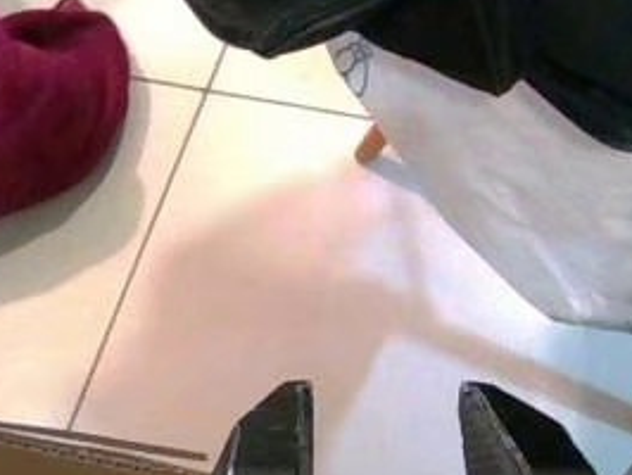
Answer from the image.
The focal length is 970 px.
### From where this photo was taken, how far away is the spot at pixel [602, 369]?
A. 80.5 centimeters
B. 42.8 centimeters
A.

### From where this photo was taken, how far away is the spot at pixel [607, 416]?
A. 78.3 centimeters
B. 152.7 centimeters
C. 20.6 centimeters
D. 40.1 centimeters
A.

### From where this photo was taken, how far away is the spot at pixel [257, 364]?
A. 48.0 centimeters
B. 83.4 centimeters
B.

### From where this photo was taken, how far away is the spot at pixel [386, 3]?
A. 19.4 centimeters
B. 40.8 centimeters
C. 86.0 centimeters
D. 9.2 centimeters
B.

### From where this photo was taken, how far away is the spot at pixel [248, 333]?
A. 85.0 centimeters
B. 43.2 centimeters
A.

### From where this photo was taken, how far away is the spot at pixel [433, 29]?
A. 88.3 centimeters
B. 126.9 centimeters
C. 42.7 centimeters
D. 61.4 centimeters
C.

